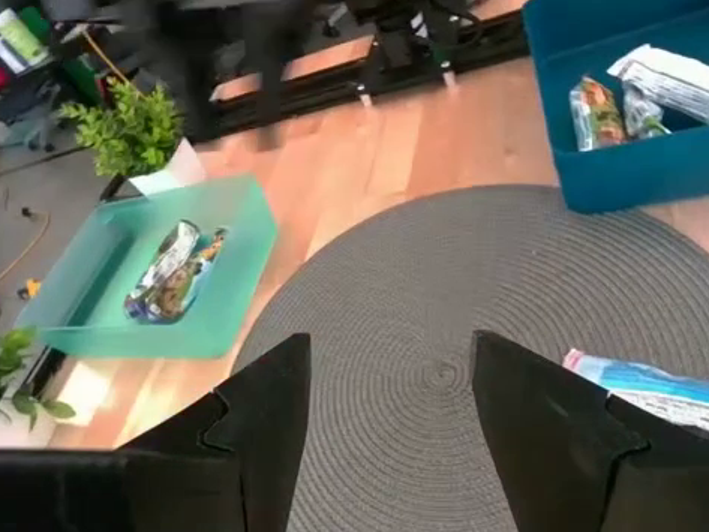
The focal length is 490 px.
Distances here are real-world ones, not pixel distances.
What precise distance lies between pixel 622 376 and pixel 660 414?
25 mm

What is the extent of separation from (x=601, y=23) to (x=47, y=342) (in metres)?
0.665

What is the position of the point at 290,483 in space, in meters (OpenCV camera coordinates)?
(-0.012, 0.039, 0.087)

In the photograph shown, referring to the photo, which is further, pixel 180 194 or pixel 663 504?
pixel 180 194

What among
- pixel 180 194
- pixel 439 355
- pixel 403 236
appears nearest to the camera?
pixel 439 355

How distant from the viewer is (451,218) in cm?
43.9

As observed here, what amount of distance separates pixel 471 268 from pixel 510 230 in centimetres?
4.8

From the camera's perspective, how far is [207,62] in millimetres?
289

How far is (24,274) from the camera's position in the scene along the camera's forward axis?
269.7 cm

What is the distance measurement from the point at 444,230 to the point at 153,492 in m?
0.408

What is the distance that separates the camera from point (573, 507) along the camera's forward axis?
66 mm

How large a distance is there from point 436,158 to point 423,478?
12.53 inches

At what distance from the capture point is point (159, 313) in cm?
48.9

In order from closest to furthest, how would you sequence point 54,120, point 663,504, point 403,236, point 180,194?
point 663,504 → point 403,236 → point 180,194 → point 54,120

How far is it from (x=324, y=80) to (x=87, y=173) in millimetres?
3195

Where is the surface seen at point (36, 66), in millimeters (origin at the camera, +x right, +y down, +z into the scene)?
(-1503, -944, 2214)

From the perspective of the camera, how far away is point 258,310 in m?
0.465

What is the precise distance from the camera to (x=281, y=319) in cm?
44.3

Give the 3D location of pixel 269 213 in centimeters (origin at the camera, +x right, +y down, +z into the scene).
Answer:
(-9.2, -5.6, 51.7)

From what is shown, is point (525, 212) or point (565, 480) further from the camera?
point (525, 212)

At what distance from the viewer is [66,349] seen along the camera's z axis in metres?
0.516

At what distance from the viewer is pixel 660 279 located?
1.077ft
